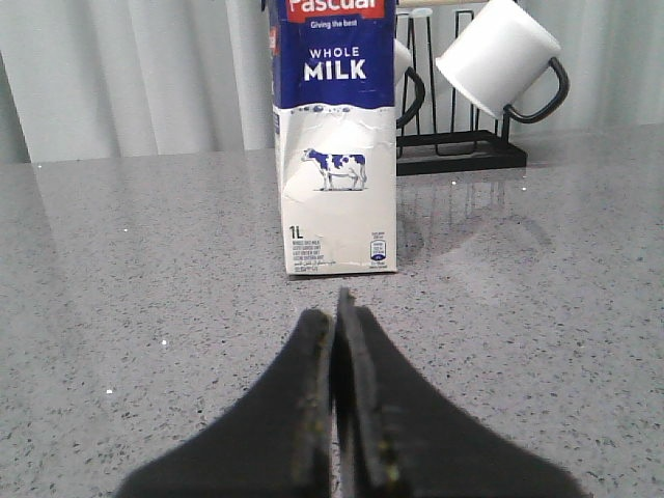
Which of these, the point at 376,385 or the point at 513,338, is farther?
the point at 513,338

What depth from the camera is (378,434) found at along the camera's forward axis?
0.064 metres

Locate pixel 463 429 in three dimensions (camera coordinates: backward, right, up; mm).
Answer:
(-66, 17, -26)

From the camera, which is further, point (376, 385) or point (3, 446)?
point (3, 446)

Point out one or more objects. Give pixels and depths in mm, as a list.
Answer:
- milk carton (334, 157): 309 mm

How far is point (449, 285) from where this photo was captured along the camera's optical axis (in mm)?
325

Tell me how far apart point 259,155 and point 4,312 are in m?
0.403

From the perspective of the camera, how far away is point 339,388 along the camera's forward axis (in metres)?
0.106

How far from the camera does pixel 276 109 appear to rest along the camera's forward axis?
306 millimetres

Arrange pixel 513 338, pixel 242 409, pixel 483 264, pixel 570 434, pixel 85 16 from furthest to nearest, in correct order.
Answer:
pixel 85 16, pixel 483 264, pixel 513 338, pixel 570 434, pixel 242 409

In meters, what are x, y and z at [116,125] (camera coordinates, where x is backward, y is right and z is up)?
(-0.705, -0.295, 0.141)

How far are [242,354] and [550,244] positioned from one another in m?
0.238

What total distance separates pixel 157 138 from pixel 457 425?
27.64 inches

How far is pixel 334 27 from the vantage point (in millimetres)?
284

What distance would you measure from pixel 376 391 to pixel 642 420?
190 millimetres

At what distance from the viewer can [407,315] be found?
29.5cm

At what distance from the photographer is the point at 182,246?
1.344ft

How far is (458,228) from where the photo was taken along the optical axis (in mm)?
412
